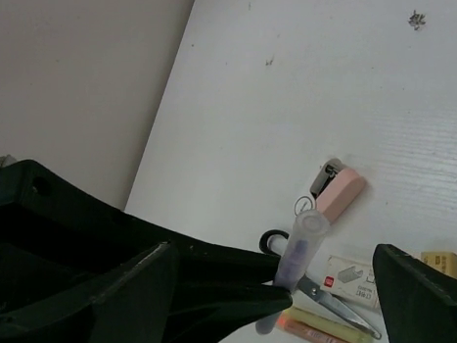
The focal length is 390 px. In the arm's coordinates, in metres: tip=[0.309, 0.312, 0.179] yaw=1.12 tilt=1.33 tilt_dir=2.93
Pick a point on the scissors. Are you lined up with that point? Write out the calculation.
Scissors: pixel (330, 302)
Going straight down, the gripper lands at: (312, 261)
Error right in the image ≈ -0.104 m (measured in the arm's xy plane; from this camera angle, the point appears right of the landing spot)
Error up in the image ≈ 0.005 m (measured in the arm's xy plane; from this camera angle, the point appears below the landing spot)
Image right, in the arm's axes = (cos(yaw), sin(yaw)) = (cos(1.12), sin(1.12)) = (0.436, 0.900)
Image up, in the arm's axes = (-sin(yaw), cos(yaw)) = (-0.900, 0.436)
Move = error right × image right + error up × image up = -0.104 × (0.436, 0.900) + 0.005 × (-0.900, 0.436) = (-0.050, -0.091) m
Target = tip + move = (0.309, 0.312) + (-0.050, -0.091) = (0.259, 0.221) m
Distance to move = √((-0.050)² + (-0.091)²) = 0.104 m
Lined up (within 0.02 m)? 0.104 ≥ 0.02, so no
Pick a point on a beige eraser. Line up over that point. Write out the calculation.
Beige eraser: pixel (345, 187)
Going straight down, the gripper lands at: (312, 261)
Error right in the image ≈ -0.066 m (measured in the arm's xy plane; from this camera angle, the point appears right of the landing spot)
Error up in the image ≈ 0.096 m
Image right, in the arm's axes = (cos(yaw), sin(yaw)) = (cos(1.12), sin(1.12)) = (0.436, 0.900)
Image up, in the arm's axes = (-sin(yaw), cos(yaw)) = (-0.900, 0.436)
Move = error right × image right + error up × image up = -0.066 × (0.436, 0.900) + 0.096 × (-0.900, 0.436) = (-0.115, -0.018) m
Target = tip + move = (0.309, 0.312) + (-0.115, -0.018) = (0.194, 0.294) m
Distance to move = √((-0.115)² + (-0.018)²) = 0.116 m
Lined up before the move (within 0.02 m)? 0.116 ≥ 0.02, so no
